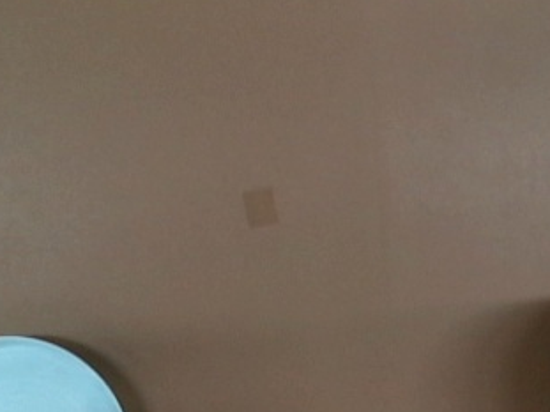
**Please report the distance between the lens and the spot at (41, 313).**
55.7 centimetres

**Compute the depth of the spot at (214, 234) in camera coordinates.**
54.6 centimetres

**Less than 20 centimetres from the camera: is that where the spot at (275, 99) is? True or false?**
false

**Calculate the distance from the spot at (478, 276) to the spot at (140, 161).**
27.9 centimetres

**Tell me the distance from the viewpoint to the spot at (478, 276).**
52.5 centimetres

